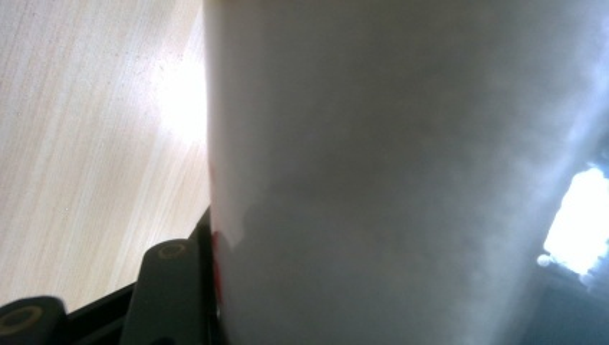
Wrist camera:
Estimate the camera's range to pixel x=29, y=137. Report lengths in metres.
Roughly 0.141 metres
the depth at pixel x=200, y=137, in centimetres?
Roughly 31.1 centimetres
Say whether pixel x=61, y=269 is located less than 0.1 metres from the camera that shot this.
No
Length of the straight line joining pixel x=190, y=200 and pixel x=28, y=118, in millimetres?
Roughly 206 millimetres
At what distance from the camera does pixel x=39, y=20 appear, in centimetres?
Roughly 12.9 centimetres
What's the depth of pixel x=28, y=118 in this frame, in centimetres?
Roughly 13.8 centimetres
